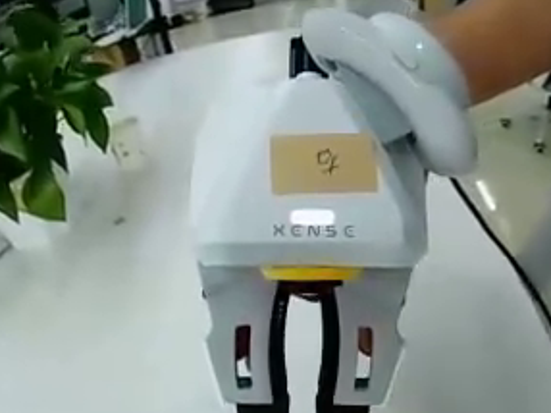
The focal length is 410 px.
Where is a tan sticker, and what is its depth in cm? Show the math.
Position in the image: (307, 161)
Opposite edges: (272, 165), (376, 162)
Apparent size = sqrt((376 - 272)^2 + (165 - 162)^2) = 104 px
Physical size ≈ 2.5 cm
Distance from the camera = focal length * physical size / apparent size = 410 * 2.5 / 104 = 9.9 cm
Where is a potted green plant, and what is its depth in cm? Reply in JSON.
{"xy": [2, 107], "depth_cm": 34.2}
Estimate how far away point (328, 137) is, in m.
0.097
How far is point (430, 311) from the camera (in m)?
0.365
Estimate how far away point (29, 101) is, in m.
0.374
